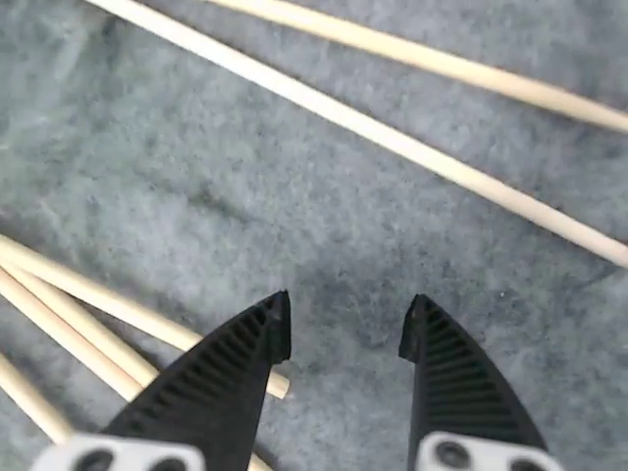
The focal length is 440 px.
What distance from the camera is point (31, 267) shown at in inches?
5.22

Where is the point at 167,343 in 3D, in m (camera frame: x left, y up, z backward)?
(0.048, -0.033, -0.135)

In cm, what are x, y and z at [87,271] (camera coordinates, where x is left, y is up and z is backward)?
(7.1, -1.1, -13.5)

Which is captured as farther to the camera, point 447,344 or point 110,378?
point 110,378

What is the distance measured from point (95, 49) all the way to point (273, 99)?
5.5 cm

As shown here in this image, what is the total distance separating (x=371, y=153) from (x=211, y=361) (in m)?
0.075

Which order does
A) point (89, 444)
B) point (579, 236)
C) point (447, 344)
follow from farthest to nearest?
point (579, 236) > point (447, 344) > point (89, 444)

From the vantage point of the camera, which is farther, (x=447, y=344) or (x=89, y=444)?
(x=447, y=344)

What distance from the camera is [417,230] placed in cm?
13.4

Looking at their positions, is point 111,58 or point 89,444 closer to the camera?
point 89,444

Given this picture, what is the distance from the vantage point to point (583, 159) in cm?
13.3

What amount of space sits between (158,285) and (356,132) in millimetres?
76

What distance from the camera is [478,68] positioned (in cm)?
13.0

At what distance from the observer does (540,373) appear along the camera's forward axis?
0.439 feet

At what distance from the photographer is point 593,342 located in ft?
0.437

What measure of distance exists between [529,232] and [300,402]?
86mm

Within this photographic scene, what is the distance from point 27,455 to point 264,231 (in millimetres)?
101

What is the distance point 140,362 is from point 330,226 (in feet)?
0.229

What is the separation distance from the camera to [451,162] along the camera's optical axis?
0.133 meters

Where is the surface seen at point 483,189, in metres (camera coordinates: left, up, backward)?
(-0.048, 0.014, -0.132)

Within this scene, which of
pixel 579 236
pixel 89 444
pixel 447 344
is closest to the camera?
pixel 89 444

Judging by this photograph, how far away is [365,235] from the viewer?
13.4cm

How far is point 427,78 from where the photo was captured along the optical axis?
0.133 metres
